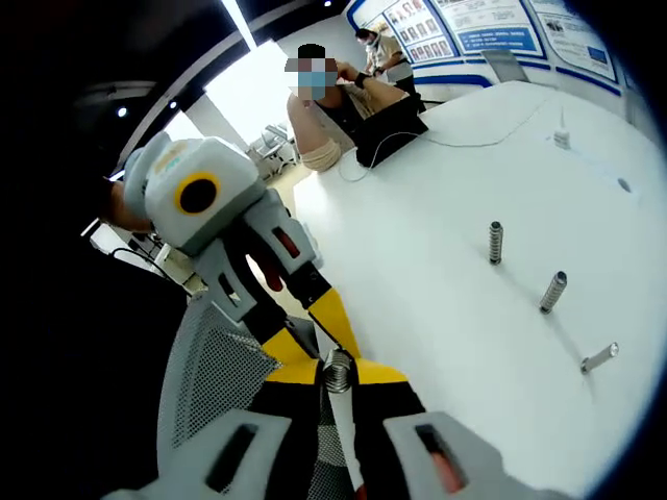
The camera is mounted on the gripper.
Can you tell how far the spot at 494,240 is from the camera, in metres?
approx. 0.181 metres

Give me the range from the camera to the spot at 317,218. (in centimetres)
approx. 47.2 centimetres

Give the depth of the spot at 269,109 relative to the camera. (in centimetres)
approx. 338.2 centimetres

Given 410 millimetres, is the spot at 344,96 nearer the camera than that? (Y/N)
N

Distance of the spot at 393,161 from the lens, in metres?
approx. 0.470 metres

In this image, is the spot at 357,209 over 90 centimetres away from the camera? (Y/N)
N

